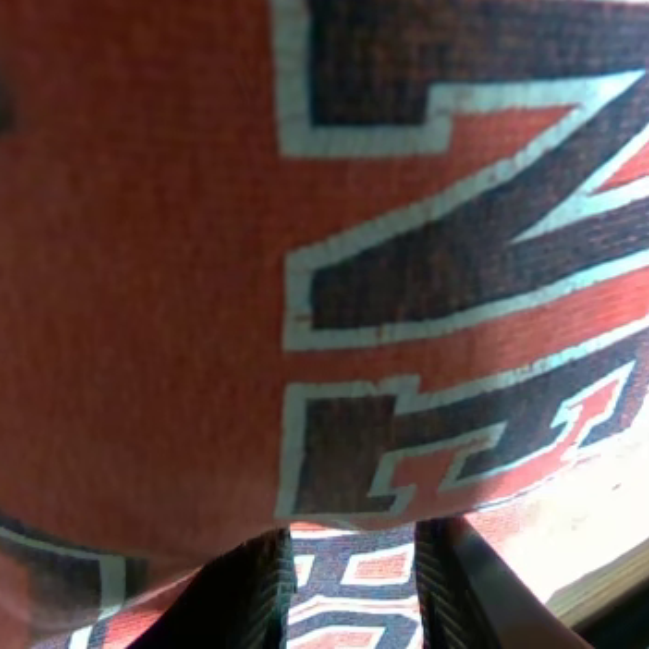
Q1. Where along the depth axis is the lettered cloth seen at (315, 261), counting from the camera (inches)? A rough figure will do. Leave out the unit.
A1. 2

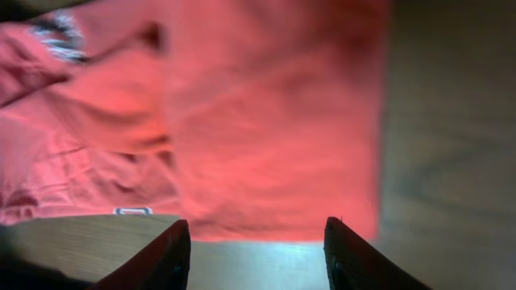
Q2. Where along the depth axis is the small white label seen at (132, 211), counting from the camera (inches)? A rough figure will do. Leave out the unit.
A2. 10

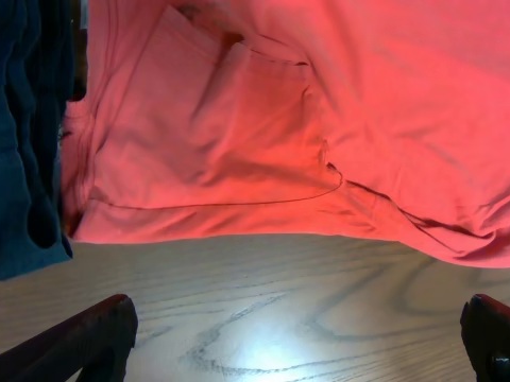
Q3. Where along the depth axis is the shirt seen at (362, 117), counting from the camera (inches)? A rough figure will do. Leave out the unit.
A3. 14

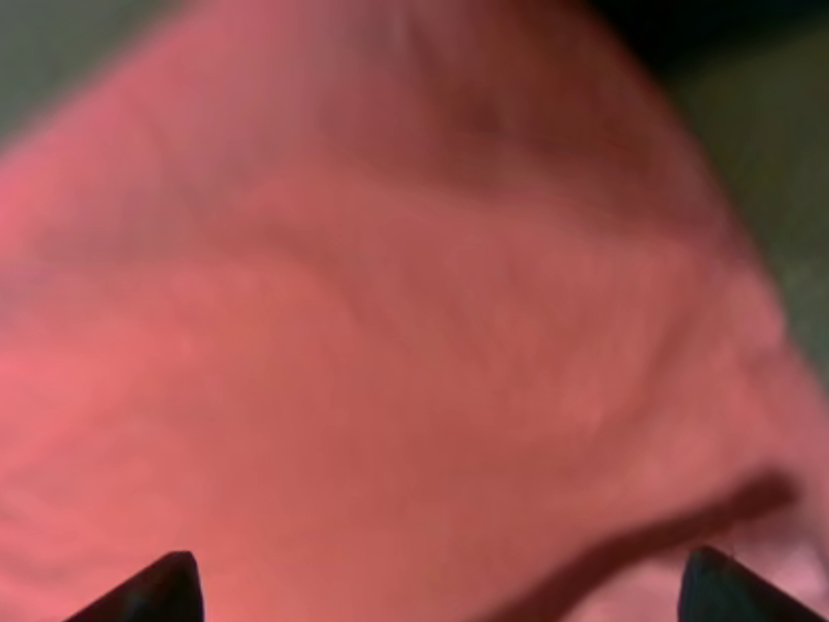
Q4. Where along the depth axis is the red cloth seen at (361, 304), counting from the camera (inches)? A rough figure will do. Leave out the unit.
A4. 8

